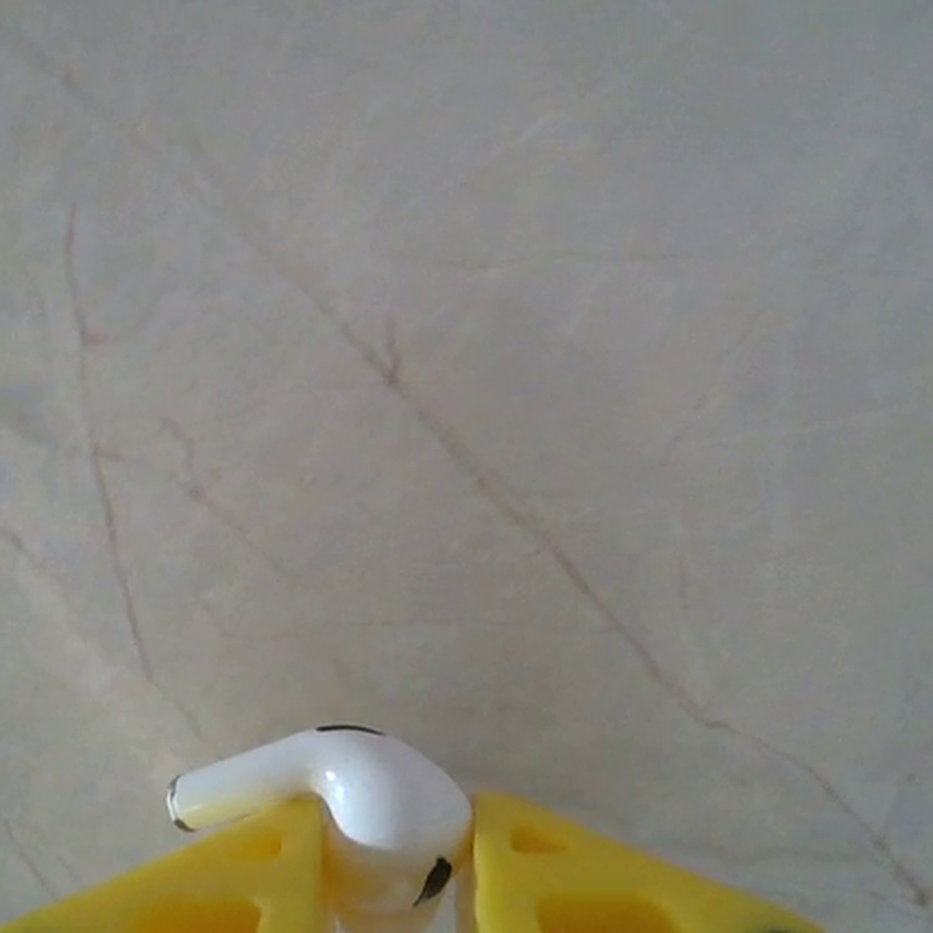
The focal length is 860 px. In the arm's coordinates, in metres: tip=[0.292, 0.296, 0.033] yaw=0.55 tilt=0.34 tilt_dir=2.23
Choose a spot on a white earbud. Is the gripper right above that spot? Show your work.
White earbud: pixel (349, 798)
Spot straight below the gripper: (395, 849)
Error right in the image ≈ -0.004 m
Error up in the image ≈ 0.008 m
Image right, in the arm's axes = (cos(yaw), sin(yaw)) = (cos(0.55), sin(0.55)) = (0.853, 0.523)
Image up, in the arm's axes = (-sin(yaw), cos(yaw)) = (-0.523, 0.853)
Move = error right × image right + error up × image up = -0.004 × (0.853, 0.523) + 0.008 × (-0.523, 0.853) = (-0.008, 0.005) m
New position = tip + move = (0.292, 0.296) + (-0.008, 0.005) = (0.284, 0.301) m
Distance to move = √((-0.008)² + 0.005²) = 0.009 m
Lined up (within 0.02 m)? 0.009 < 0.02, so yes
